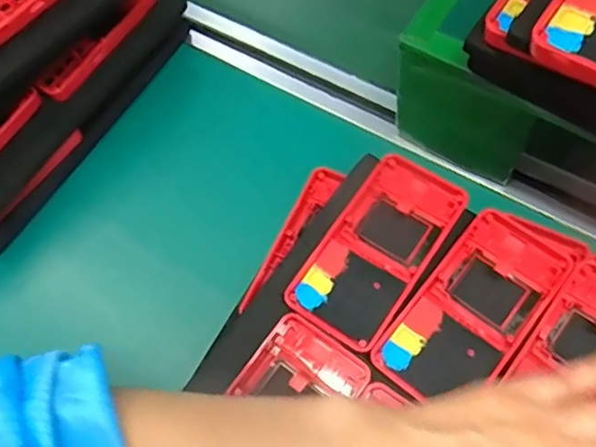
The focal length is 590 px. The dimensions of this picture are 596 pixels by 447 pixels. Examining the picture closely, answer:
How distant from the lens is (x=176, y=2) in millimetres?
501

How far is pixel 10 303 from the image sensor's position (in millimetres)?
481

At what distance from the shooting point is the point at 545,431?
257 mm

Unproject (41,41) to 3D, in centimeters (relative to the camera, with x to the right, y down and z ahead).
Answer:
(-18.4, -13.1, 42.6)

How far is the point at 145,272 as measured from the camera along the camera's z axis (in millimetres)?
547

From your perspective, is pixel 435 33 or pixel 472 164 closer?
pixel 435 33

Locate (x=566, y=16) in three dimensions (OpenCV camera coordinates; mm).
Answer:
(126, -97, 278)

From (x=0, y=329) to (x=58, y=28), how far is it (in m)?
0.248

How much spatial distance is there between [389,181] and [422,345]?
4.32 inches

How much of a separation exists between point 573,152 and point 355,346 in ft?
0.998

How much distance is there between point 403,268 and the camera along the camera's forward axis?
366 millimetres

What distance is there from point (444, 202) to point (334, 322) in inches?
4.16

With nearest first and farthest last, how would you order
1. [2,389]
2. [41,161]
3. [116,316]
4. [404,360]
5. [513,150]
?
[2,389] → [404,360] → [513,150] → [41,161] → [116,316]

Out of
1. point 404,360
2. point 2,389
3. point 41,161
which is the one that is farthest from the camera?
point 41,161

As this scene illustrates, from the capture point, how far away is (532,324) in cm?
33.5

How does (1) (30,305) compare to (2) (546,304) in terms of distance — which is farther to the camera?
(1) (30,305)

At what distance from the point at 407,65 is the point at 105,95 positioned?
0.249 metres

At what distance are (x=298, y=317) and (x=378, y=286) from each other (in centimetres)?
5.2

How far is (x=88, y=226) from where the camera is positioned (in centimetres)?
49.9

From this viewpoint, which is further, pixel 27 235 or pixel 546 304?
pixel 27 235

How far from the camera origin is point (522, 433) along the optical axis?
25.5 centimetres

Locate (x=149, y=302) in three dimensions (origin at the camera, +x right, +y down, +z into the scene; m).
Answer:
(-0.140, 0.074, 0.558)

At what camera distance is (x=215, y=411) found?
0.920ft
